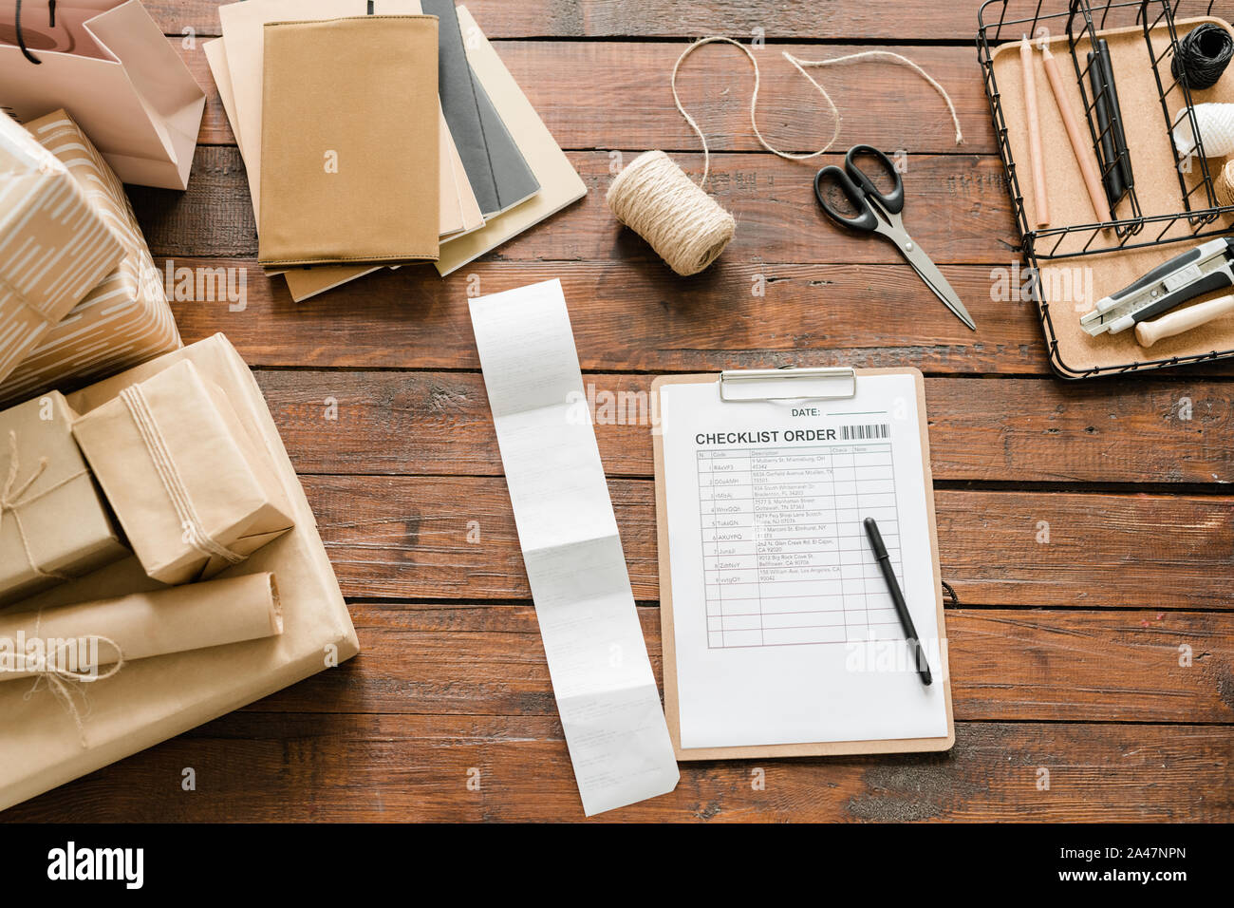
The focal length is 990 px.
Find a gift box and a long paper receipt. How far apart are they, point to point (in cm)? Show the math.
Gift box: at (181, 475), depth ≈ 66.1 cm
Long paper receipt: at (574, 547), depth ≈ 78.0 cm
Offset across the image ≈ 26.5 cm
Depth offset = 78.0 − 66.1 = 11.9 cm
Straight-line distance = √(offset across the image² + depth offset²) = √(26.5² + 11.9²) = 29.0 cm
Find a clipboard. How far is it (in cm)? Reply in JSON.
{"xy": [789, 393], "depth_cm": 80.3}
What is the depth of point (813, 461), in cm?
79.8
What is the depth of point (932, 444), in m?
0.81
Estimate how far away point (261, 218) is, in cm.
79.8
